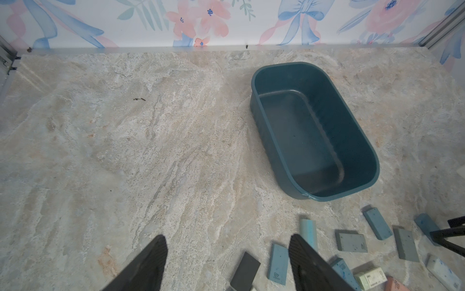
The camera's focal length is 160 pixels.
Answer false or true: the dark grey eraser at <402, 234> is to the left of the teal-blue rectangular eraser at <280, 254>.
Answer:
false
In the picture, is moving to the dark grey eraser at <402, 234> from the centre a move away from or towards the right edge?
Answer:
towards
